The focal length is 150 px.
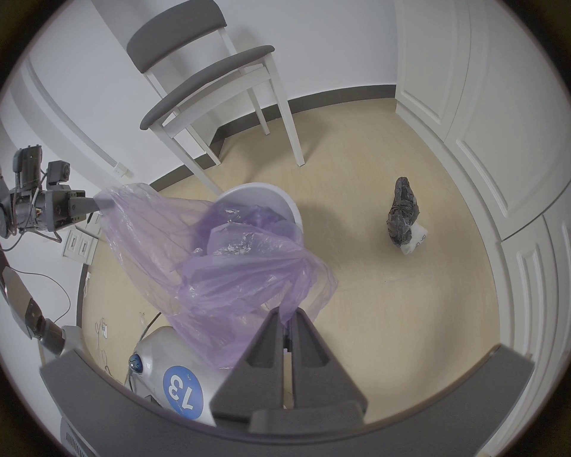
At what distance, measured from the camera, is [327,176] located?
1.788 ft

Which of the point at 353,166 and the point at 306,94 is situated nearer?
the point at 353,166

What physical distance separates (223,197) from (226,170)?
54.1 cm

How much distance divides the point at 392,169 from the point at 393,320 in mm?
503

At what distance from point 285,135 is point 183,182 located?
27.33 inches

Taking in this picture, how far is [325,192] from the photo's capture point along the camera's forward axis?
20.41 inches

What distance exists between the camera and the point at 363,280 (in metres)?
0.372

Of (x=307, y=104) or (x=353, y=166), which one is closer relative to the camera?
(x=353, y=166)

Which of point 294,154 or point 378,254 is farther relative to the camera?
point 294,154

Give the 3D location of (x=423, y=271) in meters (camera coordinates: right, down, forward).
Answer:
(0.382, 0.116, 0.325)

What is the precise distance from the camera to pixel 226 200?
300mm

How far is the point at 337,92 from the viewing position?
0.695 meters

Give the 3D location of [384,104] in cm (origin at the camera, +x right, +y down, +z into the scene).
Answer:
(58.8, -73.7, 65.9)

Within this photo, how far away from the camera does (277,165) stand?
649 mm

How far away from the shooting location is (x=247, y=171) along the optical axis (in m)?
0.691

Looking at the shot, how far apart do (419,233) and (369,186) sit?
0.752ft

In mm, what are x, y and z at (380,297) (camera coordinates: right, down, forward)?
(248, 179, 340)

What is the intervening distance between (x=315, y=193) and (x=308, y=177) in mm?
84

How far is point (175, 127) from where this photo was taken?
0.982ft

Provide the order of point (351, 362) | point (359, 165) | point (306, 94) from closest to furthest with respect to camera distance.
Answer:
1. point (351, 362)
2. point (359, 165)
3. point (306, 94)

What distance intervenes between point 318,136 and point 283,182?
1.040 feet

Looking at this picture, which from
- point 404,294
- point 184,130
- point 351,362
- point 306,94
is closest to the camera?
point 351,362

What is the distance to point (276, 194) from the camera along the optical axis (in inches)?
10.71
